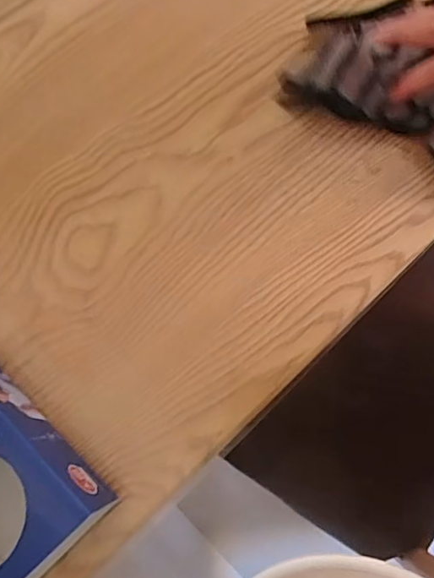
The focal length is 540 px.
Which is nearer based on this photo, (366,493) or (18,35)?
(18,35)

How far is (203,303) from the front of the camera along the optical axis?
0.403 metres

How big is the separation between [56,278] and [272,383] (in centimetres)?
17.9

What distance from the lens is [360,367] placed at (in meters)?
0.700

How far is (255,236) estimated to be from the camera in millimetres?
417

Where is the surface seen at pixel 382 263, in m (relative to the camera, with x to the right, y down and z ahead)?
(0.129, -0.019, 0.406)

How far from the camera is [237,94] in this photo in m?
0.447

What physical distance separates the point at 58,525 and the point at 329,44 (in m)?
0.395

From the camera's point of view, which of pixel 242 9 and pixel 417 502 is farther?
pixel 417 502

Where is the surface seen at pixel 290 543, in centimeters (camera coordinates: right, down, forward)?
(14.1, 48.8, 99.3)

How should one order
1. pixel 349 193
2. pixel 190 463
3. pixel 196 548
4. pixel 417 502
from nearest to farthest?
pixel 190 463 < pixel 349 193 < pixel 417 502 < pixel 196 548

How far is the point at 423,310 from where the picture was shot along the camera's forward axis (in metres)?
0.703

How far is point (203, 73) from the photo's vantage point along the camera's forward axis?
1.498ft

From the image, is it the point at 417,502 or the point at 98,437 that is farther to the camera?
the point at 417,502

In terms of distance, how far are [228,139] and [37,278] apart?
0.596 ft

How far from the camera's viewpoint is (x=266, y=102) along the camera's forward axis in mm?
439

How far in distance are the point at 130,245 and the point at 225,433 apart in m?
0.159

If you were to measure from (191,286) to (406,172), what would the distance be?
0.196m

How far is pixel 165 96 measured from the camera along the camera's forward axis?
1.493 feet

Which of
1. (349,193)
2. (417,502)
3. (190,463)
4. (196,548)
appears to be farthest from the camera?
(196,548)

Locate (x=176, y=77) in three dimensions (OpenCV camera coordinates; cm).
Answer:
(-3.2, -17.4, 45.9)

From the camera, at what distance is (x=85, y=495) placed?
333mm

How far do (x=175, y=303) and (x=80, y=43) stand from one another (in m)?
0.237
